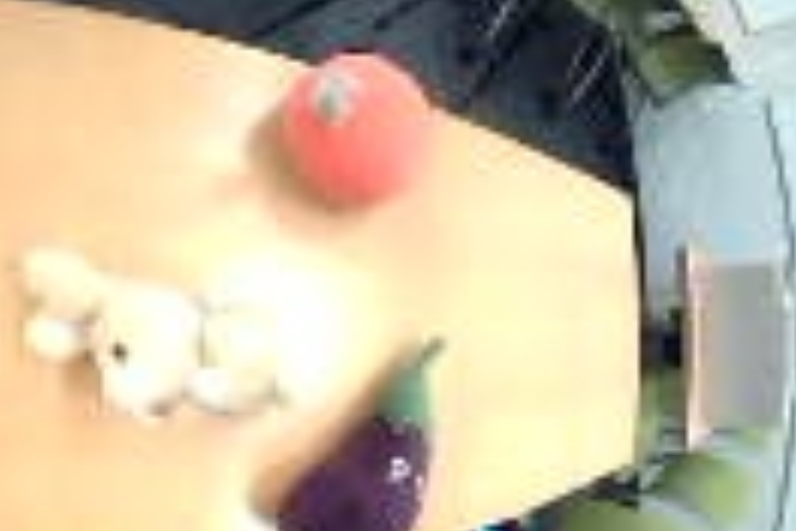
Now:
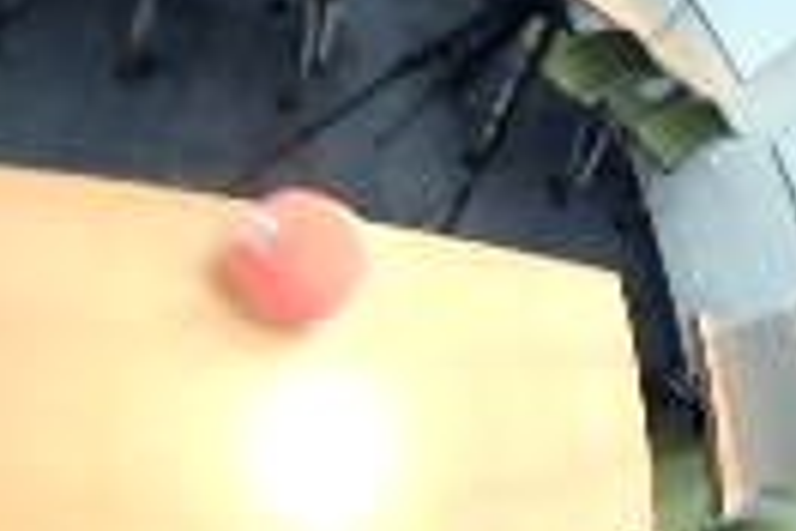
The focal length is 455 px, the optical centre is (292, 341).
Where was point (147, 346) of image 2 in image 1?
[181, 224]
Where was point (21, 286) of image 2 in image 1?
[19, 144]
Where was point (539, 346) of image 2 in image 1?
[564, 259]
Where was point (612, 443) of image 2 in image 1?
[615, 365]
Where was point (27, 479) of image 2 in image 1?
[33, 391]
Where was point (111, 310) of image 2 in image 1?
[136, 177]
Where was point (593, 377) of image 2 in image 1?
[605, 296]
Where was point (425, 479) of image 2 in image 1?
[459, 386]
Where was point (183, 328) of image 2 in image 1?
[223, 204]
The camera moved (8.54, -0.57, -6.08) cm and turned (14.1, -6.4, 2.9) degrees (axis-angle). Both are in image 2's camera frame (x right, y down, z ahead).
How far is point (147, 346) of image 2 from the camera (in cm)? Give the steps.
Match in image 1: (181, 224)
Lens distortion: small
Corrected for the turn = (181, 224) rotated by (-14.1, 6.4, -2.9) degrees = (234, 344)
Parallax in x = 234 - 147 = 87 px
Pixels from centre = 234 - 292 = -58 px
Depth = (focal length · move right - pixels from centre · move ahead) / parallax = (455 · 8.54 - (-58) · (-6.08)) / 87 = (3885.7 - 352.64) / 87 = 3533.06 / 87 = 40.6 cm
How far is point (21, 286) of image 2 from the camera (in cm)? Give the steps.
Match in image 1: (19, 144)
Lens distortion: too large to triangulate
Depth by eye ≈ 37.3 cm
